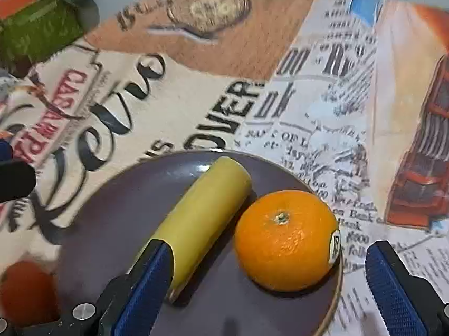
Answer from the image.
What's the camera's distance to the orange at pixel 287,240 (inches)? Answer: roughly 6.9in
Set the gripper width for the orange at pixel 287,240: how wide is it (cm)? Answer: roughly 6.1cm
